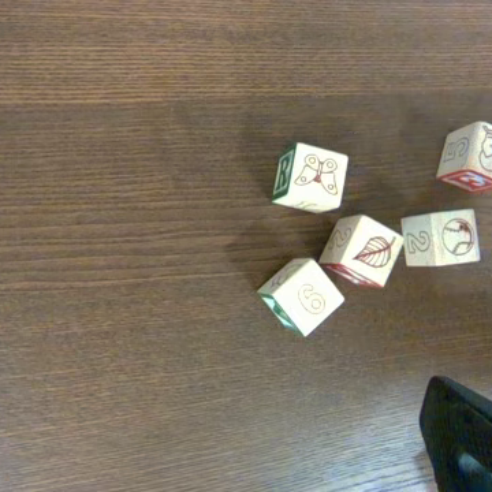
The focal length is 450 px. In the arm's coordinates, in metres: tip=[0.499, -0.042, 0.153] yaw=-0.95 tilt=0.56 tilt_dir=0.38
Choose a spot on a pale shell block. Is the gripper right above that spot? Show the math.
Pale shell block: pixel (362, 248)
Where the gripper would land: (163, 329)
Error right in the image ≈ 0.105 m
Error up in the image ≈ 0.047 m
Image right, in the arm's axes = (cos(yaw), sin(yaw)) = (cos(-0.95), sin(-0.95)) = (0.582, -0.813)
Image up, in the arm's axes = (-sin(yaw), cos(yaw)) = (0.813, 0.582)
Move = error right × image right + error up × image up = 0.105 × (0.582, -0.813) + 0.047 × (0.813, 0.582) = (0.099, -0.058) m
Target = tip + move = (0.499, -0.042) + (0.099, -0.058) = (0.598, -0.100) m
Length of the move = √(0.099² + (-0.058)²) = 0.115 m
Lined up (within 0.02 m)? 0.115 ≥ 0.02, so no
